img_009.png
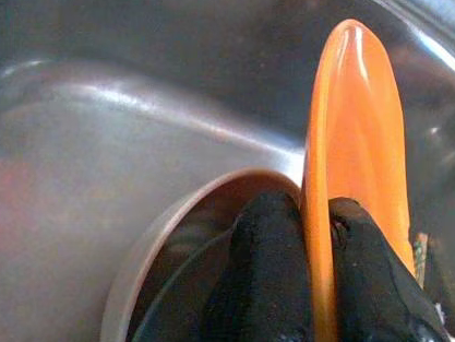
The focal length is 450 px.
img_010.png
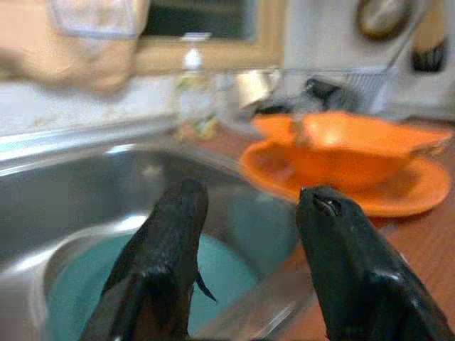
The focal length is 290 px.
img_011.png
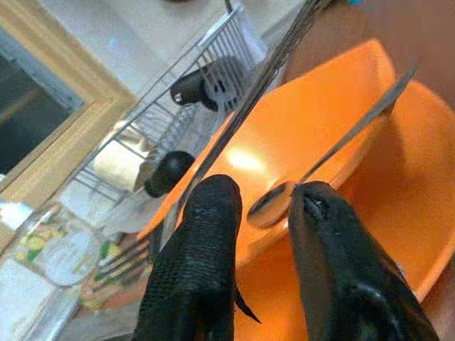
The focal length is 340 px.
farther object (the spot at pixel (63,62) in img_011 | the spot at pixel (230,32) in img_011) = spot at pixel (63,62) in img_011
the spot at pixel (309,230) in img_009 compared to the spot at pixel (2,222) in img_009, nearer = spot at pixel (309,230) in img_009
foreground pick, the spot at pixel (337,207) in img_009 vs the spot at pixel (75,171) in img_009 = spot at pixel (337,207) in img_009
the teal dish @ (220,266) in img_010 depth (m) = 0.394
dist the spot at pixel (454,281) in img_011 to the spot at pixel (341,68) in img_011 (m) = 0.151
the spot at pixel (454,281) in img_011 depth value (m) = 0.145
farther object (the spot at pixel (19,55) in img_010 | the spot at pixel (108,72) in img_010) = spot at pixel (108,72) in img_010
